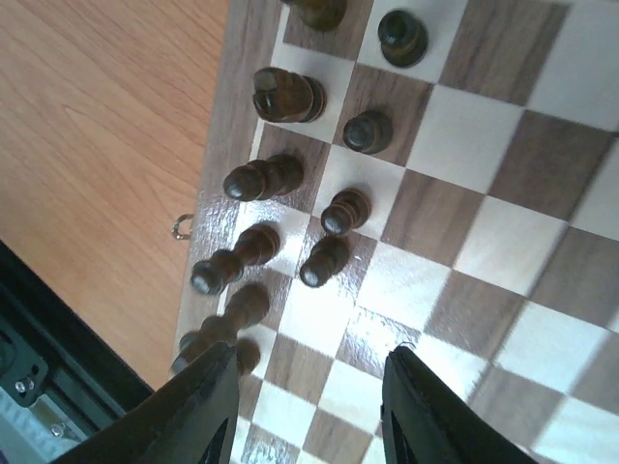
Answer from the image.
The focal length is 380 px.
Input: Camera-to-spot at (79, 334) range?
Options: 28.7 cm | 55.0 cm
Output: 28.7 cm
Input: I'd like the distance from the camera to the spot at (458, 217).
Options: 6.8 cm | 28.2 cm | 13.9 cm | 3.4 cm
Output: 13.9 cm
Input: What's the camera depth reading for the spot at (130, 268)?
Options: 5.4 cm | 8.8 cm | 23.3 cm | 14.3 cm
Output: 23.3 cm
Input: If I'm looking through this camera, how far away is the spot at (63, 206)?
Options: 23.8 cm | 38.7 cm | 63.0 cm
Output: 23.8 cm
